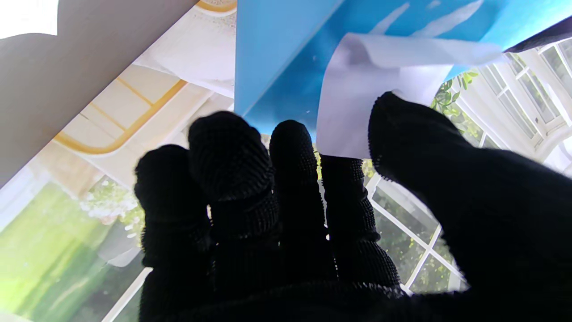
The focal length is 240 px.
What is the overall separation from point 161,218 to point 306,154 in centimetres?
7.6

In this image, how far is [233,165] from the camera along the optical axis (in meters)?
0.067

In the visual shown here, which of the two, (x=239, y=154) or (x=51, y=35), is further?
(x=51, y=35)

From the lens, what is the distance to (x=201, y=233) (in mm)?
92

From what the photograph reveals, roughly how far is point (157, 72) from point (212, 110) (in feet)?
0.329

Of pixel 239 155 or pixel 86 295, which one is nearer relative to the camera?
pixel 239 155

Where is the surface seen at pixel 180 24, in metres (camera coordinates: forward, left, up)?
(0.396, 0.182, 0.218)

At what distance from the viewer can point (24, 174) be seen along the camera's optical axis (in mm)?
323

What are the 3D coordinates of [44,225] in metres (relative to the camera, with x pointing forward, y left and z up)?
(0.326, 0.337, -0.091)

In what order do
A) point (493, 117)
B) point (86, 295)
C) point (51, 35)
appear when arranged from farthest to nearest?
1. point (493, 117)
2. point (86, 295)
3. point (51, 35)

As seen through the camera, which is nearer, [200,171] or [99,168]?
[200,171]

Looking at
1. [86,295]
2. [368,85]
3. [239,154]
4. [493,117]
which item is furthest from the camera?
[493,117]

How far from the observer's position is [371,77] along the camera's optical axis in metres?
0.114

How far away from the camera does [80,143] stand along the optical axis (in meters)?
0.342

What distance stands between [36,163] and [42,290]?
0.561ft

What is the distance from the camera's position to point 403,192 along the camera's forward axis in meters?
0.475

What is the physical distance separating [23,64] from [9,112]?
63mm

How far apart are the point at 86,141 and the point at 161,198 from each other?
0.363 m

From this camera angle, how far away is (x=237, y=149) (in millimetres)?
67

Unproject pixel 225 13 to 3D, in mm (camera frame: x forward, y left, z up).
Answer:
(419, 115, 250)

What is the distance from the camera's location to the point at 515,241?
4.7cm

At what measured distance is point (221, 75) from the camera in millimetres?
404

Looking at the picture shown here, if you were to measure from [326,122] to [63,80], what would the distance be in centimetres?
31.5
